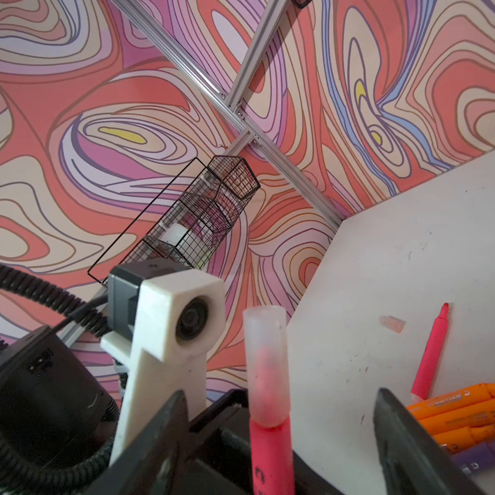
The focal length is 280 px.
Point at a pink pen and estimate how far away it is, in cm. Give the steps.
Location: (272, 454)
Opposite edges: (249, 401), (290, 399)
Apparent span = sqrt((290 - 249)**2 + (401 - 399)**2) = 41 px
Real span ~ 1.4 cm
Depth = focal length * real span / apparent span = 280 * 1.4 / 41 = 9.6 cm
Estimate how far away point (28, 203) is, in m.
0.565
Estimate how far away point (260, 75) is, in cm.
69.8
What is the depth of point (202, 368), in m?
0.140
